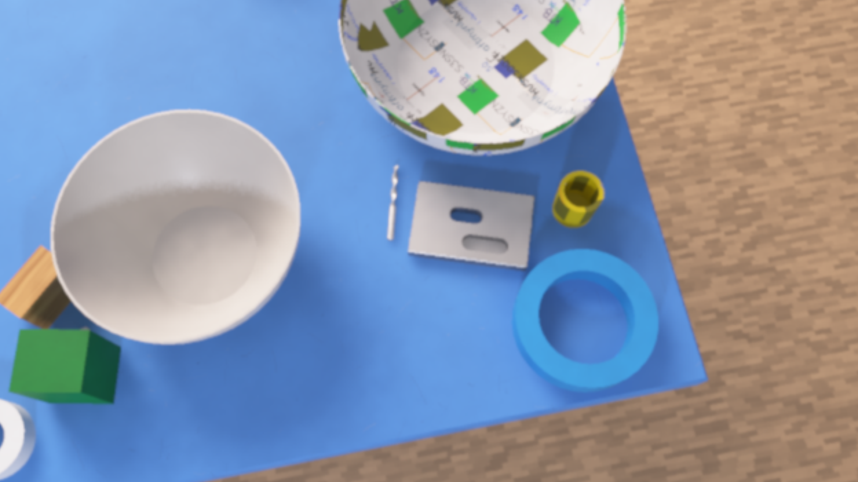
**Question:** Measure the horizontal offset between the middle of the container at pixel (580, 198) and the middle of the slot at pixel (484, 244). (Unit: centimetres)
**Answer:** Roughly 8.5 centimetres.

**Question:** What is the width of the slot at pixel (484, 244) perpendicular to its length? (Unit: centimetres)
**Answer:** Roughly 1.4 centimetres.

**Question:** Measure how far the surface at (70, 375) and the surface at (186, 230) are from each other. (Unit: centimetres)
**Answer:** Roughly 15.6 centimetres.

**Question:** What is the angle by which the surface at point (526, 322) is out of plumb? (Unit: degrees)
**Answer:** Roughly 90 degrees.

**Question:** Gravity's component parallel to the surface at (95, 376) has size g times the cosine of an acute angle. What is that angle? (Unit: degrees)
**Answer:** Roughly 0 degrees.

